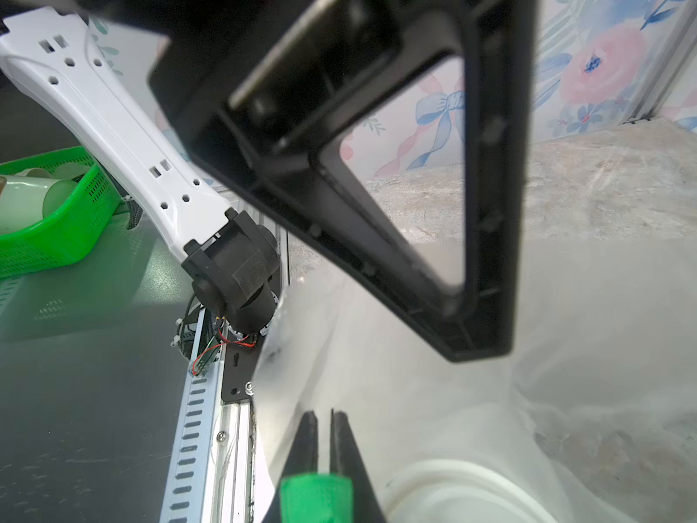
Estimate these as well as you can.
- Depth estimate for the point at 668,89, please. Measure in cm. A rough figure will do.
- About 58 cm.
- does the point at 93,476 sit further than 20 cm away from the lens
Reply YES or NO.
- YES.
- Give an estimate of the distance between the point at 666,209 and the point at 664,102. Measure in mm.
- About 304 mm.
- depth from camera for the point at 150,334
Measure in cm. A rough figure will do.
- About 38 cm.
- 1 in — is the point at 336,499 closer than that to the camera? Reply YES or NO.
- NO.
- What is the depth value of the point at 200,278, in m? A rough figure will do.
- About 0.26 m.
